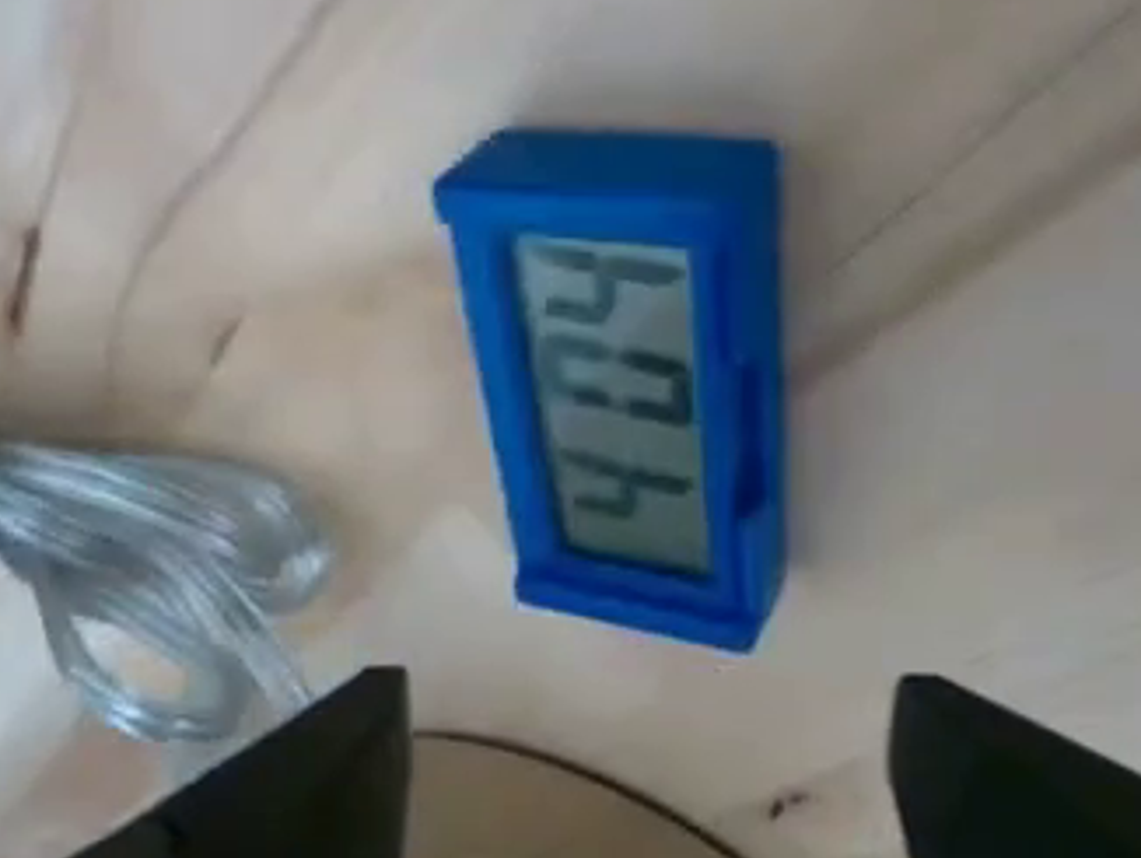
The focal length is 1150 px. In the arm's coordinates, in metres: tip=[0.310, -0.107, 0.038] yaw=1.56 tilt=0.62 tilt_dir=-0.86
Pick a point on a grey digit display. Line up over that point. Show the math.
Grey digit display: pixel (624, 383)
Where the gripper would land: (788, 487)
Error right in the image ≈ -0.019 m
Error up in the image ≈ 0.012 m
Image right, in the arm's axes = (cos(yaw), sin(yaw)) = (cos(1.56), sin(1.56)) = (0.011, 1.000)
Image up, in the arm's axes = (-sin(yaw), cos(yaw)) = (-1.000, 0.011)
Move = error right × image right + error up × image up = -0.019 × (0.011, 1.000) + 0.012 × (-1.000, 0.011) = (-0.012, -0.019) m
Goal = tip + move = (0.310, -0.107) + (-0.012, -0.019) = (0.298, -0.126) m
Distance to move = √((-0.012)² + (-0.019)²) = 0.022 m
Lined up before the move (within 0.02 m)? 0.022 ≥ 0.02, so no
